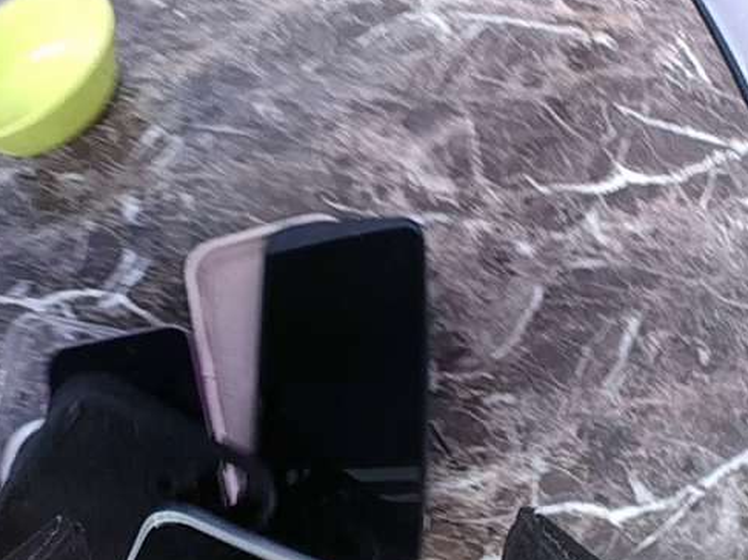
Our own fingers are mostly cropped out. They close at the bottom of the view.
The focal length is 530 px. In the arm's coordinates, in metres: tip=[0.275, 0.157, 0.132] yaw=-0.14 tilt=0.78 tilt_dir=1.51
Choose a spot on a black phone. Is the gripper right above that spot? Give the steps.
Black phone: at (340, 377)
Spot straight below the gripper: (321, 508)
Error right in the picture ≈ 0.008 m
Error up in the picture ≈ 0.052 m
Picture right, in the arm's axes = (cos(yaw), sin(yaw)) = (cos(-0.14), sin(-0.14)) = (0.990, -0.140)
Picture up, in the arm's axes = (-sin(yaw), cos(yaw)) = (0.140, 0.990)
Move = error right · picture right + error up · picture up = 0.008 · (0.990, -0.140) + 0.052 · (0.140, 0.990) = (0.015, 0.050) m
New position = tip + move = (0.275, 0.157) + (0.015, 0.050) = (0.290, 0.207) m
Length of the move = √(0.015² + 0.050²) = 0.052 m
Lined up (within 0.02 m)? 0.052 ≥ 0.02, so no
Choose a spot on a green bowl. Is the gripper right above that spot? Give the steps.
Green bowl: at (26, 63)
Spot straight below the gripper: (321, 508)
Error right in the picture ≈ -0.182 m
Error up in the picture ≈ 0.245 m
Picture right, in the arm's axes = (cos(yaw), sin(yaw)) = (cos(-0.14), sin(-0.14)) = (0.990, -0.140)
Picture up, in the arm's axes = (-sin(yaw), cos(yaw)) = (0.140, 0.990)
Move = error right · picture right + error up · picture up = -0.182 · (0.990, -0.140) + 0.245 · (0.140, 0.990) = (-0.146, 0.268) m
New position = tip + move = (0.275, 0.157) + (-0.146, 0.268) = (0.129, 0.425) m
Length of the move = √((-0.146)² + 0.268²) = 0.305 m
Lined up (within 0.02 m)? 0.305 ≥ 0.02, so no
